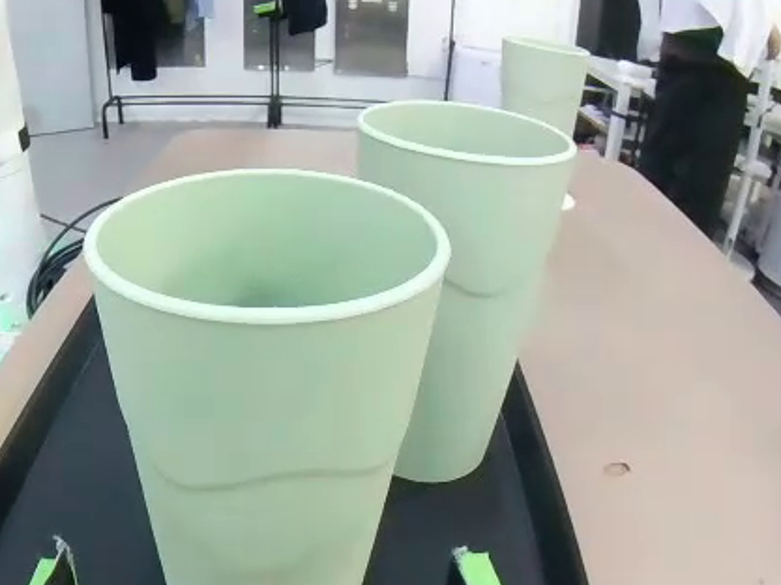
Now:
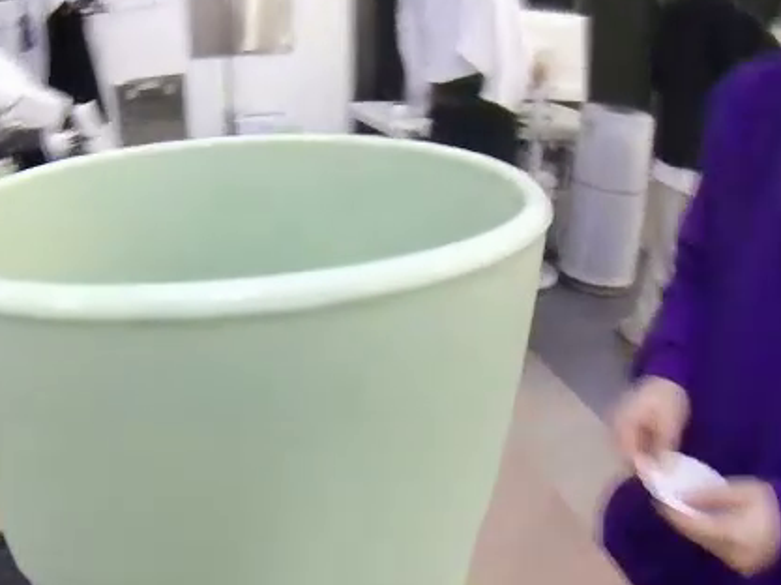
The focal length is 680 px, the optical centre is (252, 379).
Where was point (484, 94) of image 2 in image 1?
[720, 51]
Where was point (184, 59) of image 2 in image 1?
out of view
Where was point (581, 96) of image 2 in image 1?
out of view
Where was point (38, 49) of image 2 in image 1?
out of view
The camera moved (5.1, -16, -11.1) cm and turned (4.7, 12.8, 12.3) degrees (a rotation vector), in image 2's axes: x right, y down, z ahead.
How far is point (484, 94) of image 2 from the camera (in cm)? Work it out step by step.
In image 1: (720, 51)
Lens distortion: too large to triangulate
Estimated depth ≈ 190.0 cm
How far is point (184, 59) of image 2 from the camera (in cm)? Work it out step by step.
In image 1: out of view, so can't triangulate
Estimated depth ≈ 365.5 cm
